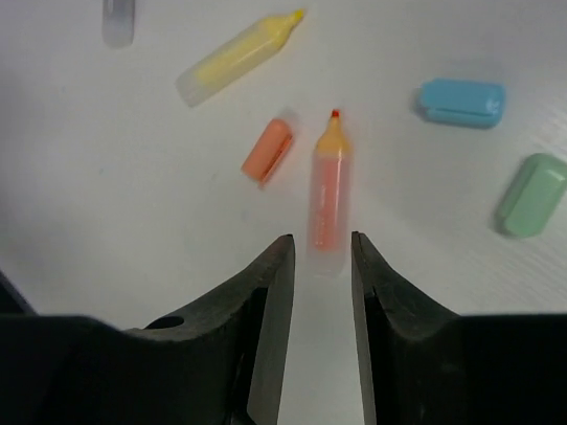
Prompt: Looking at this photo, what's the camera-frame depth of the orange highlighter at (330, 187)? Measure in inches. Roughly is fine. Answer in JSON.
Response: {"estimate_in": 10}

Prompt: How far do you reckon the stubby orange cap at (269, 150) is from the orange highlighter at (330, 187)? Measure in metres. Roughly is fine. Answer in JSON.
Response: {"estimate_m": 0.04}

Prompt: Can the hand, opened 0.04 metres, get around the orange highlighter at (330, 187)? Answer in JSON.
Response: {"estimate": true}

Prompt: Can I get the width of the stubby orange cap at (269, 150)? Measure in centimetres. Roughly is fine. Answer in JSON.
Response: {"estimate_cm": 2}

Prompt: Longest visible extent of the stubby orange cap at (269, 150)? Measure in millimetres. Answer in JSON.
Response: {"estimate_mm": 41}

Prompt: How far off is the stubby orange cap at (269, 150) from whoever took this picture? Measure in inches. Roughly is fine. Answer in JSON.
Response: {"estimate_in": 10}

